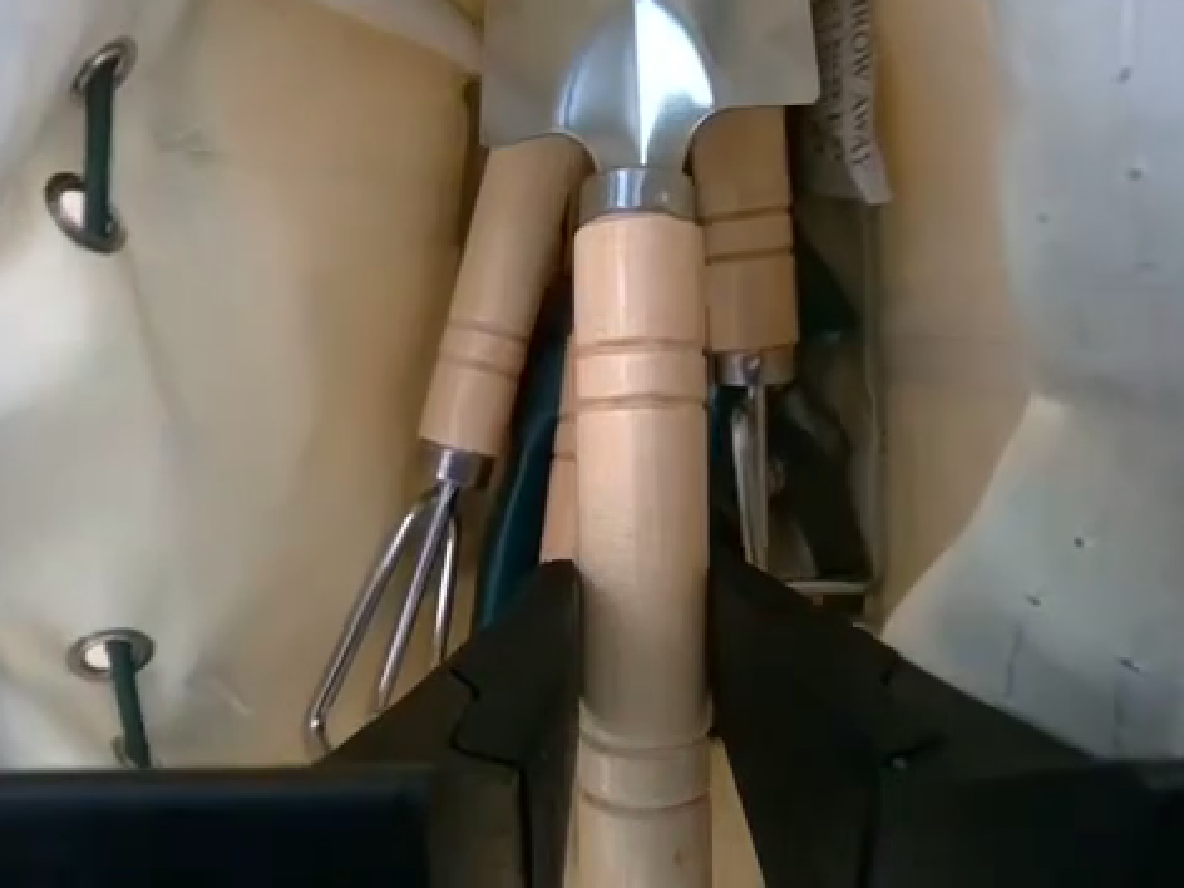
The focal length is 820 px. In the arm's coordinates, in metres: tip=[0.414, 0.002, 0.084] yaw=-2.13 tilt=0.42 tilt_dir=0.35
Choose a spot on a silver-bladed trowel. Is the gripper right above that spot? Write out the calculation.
Silver-bladed trowel: pixel (643, 362)
Where the gripper would land: (633, 586)
Offset right in the picture: about 0.003 m
Offset up in the picture: about 0.030 m
Picture right, in the arm's axes = (cos(yaw), sin(yaw)) = (cos(-2.13), sin(-2.13)) = (-0.531, -0.848)
Picture up, in the arm's axes = (-sin(yaw), cos(yaw)) = (0.848, -0.531)
Move = offset right * picture right + offset up * picture up = 0.003 * (-0.531, -0.848) + 0.030 * (0.848, -0.531) = (0.024, -0.018) m
Target = tip + move = (0.414, 0.002) + (0.024, -0.018) = (0.438, -0.016) m
Distance to move = sqrt(0.024^2 + (-0.018)^2) = 0.030 m
Lined up (within 0.02 m)? 0.030 >= 0.02, so no
